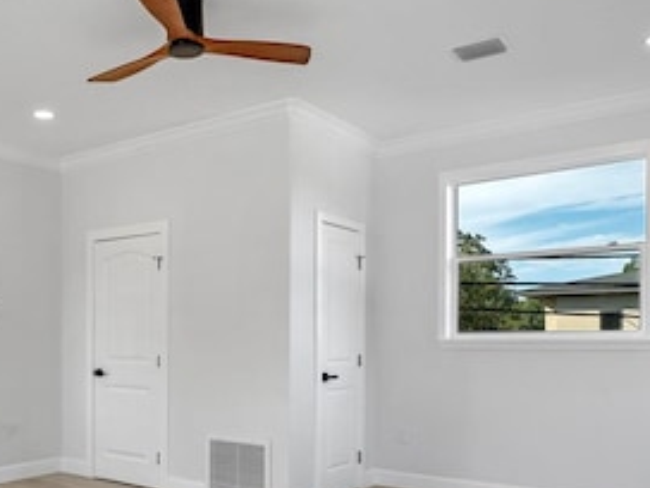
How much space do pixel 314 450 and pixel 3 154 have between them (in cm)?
347

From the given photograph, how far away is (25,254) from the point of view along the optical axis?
5.78 m

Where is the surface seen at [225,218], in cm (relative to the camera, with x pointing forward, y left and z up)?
(525, 74, 17)

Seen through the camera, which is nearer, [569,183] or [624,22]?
[624,22]

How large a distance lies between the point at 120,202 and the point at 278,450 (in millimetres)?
2463

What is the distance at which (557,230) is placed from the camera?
5.55m

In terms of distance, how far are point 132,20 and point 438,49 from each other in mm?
1707

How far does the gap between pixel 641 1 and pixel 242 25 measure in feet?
6.20

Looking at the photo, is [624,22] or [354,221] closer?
[624,22]

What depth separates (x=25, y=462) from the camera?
5502 mm

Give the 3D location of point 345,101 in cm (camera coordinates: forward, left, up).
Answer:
(512, -9, 93)

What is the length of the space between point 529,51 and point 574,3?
564mm

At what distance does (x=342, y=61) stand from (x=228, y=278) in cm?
169

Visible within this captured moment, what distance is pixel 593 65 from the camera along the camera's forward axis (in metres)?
4.74

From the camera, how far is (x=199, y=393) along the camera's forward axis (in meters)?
5.17

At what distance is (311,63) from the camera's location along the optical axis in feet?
14.5

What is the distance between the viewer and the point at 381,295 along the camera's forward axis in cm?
598

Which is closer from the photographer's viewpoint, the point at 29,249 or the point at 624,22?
the point at 624,22

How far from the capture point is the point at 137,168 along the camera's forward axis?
5757 mm

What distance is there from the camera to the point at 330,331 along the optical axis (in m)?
5.35

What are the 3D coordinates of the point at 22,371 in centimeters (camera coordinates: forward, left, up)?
(560, 254, -106)
